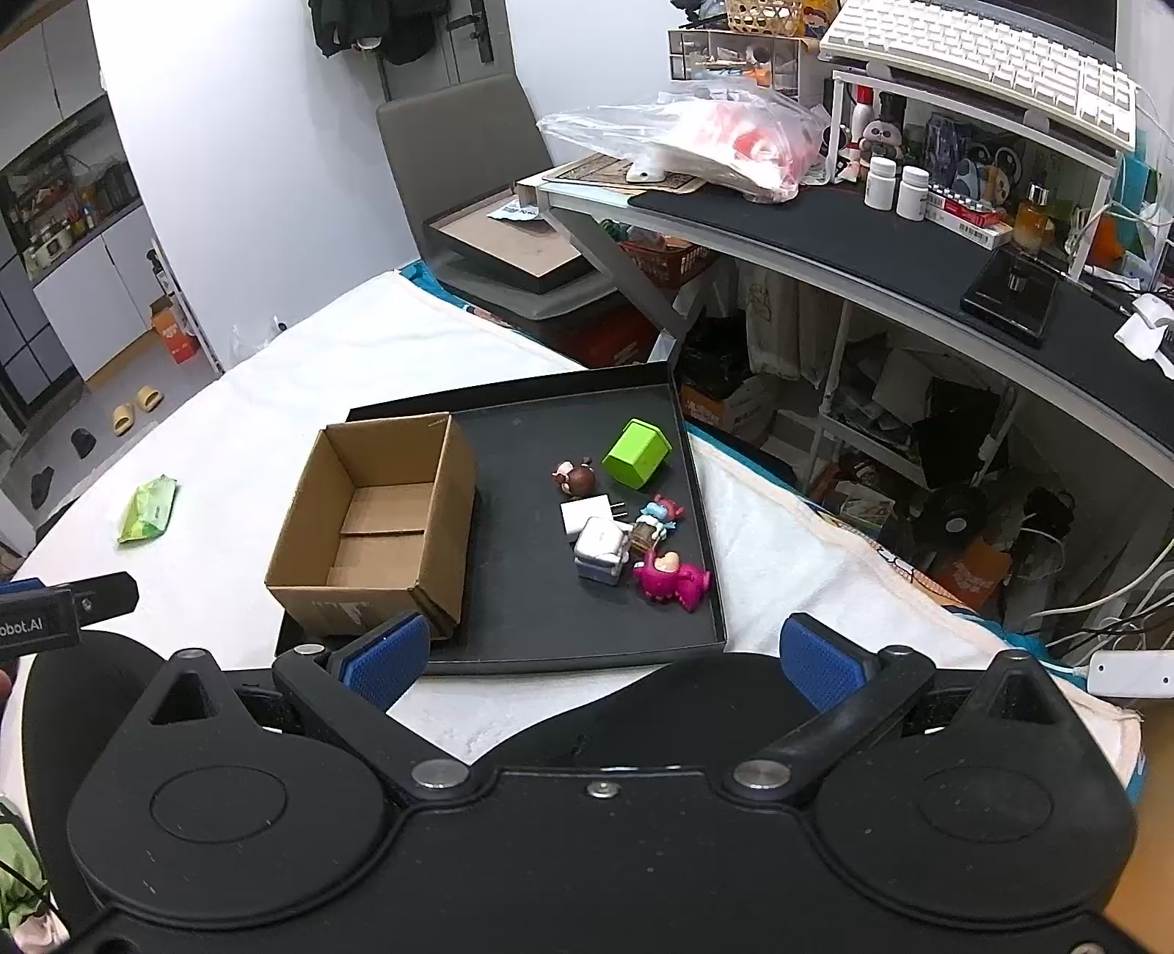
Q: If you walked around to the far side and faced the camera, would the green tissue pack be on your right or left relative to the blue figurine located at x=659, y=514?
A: right
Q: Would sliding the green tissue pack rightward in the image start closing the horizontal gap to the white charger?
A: yes
